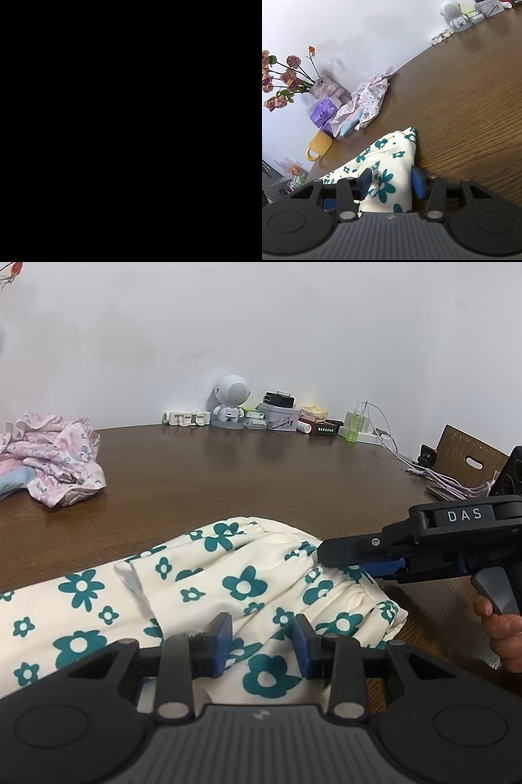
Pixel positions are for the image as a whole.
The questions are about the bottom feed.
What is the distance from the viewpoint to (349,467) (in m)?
0.575

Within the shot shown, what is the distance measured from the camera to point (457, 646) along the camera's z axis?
0.613 feet

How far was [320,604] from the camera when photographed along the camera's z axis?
0.569ft

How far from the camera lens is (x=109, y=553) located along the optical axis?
21.4 cm

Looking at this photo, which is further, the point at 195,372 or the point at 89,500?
the point at 195,372

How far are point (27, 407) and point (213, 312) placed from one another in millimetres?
464

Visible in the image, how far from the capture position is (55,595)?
14.8 centimetres

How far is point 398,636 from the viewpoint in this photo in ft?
0.621

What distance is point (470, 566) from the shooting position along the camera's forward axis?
0.166m

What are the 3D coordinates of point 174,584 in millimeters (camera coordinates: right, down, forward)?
(-51, 36, 166)

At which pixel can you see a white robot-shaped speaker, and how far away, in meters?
(230,399), 0.661 meters

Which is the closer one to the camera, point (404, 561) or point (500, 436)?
point (404, 561)

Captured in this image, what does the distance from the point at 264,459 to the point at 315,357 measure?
1.744ft

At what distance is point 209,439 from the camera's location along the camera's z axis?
1.863 ft

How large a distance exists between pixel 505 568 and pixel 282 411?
0.693 meters

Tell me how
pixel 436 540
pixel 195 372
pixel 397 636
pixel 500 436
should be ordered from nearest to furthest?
pixel 436 540 → pixel 397 636 → pixel 195 372 → pixel 500 436

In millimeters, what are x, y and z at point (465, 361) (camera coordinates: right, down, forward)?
(979, -817, 1030)

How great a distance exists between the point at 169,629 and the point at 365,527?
267 mm

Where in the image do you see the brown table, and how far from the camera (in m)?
[263,471], 0.446 m
